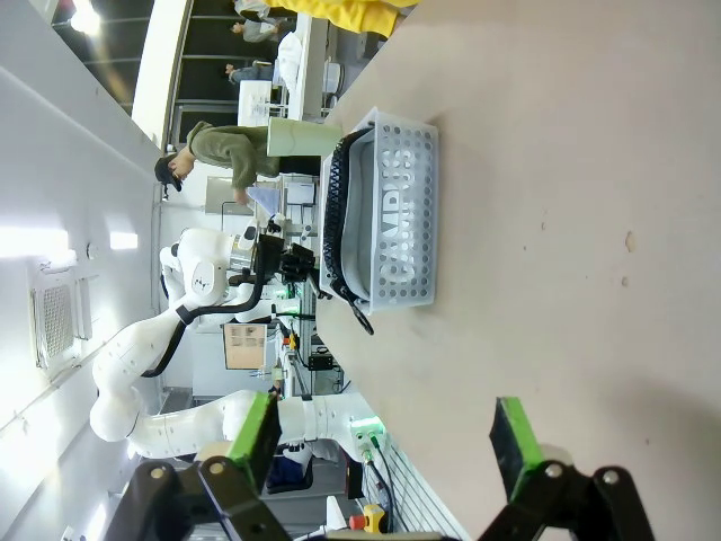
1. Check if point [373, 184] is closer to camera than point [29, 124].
Yes.
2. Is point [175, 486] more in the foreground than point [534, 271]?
Yes.
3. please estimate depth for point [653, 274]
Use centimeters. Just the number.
17.6
